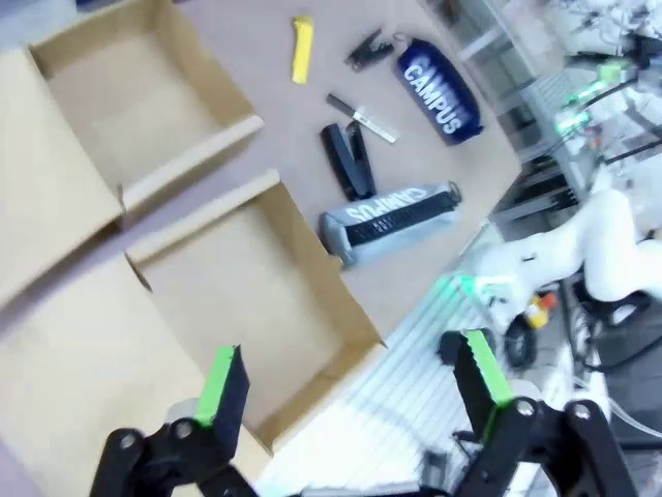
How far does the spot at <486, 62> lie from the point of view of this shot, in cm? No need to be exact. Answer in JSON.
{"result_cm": 219}

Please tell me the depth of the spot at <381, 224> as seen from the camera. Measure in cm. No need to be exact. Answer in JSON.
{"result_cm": 48}

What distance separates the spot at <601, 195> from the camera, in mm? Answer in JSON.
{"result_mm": 647}

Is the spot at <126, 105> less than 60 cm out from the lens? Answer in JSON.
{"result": true}

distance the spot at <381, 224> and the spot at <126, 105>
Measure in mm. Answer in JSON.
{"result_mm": 362}

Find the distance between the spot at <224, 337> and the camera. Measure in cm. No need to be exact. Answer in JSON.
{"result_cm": 41}

